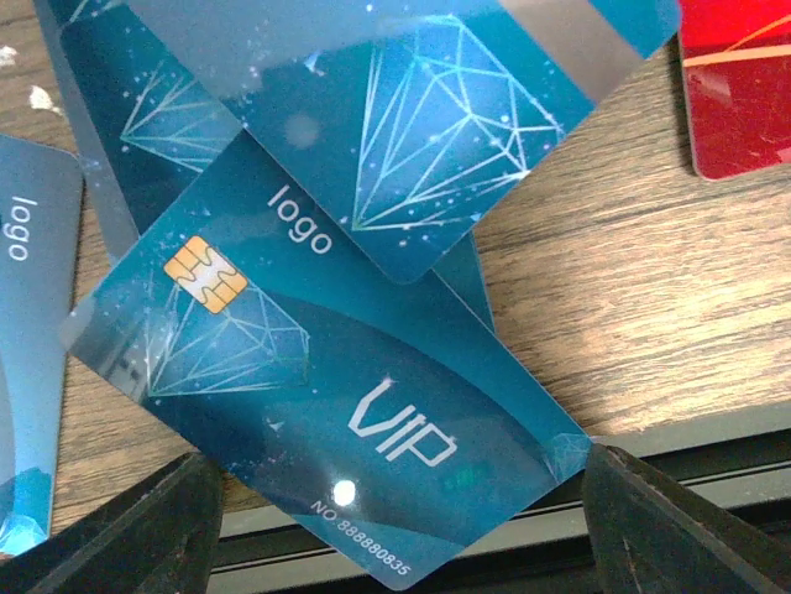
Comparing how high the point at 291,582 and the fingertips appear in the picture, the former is lower.
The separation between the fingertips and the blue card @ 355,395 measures 23 millimetres.
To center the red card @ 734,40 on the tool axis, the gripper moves 50 millimetres right and 77 millimetres up.
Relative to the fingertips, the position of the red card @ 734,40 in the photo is higher.
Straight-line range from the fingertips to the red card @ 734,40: 92 millimetres.
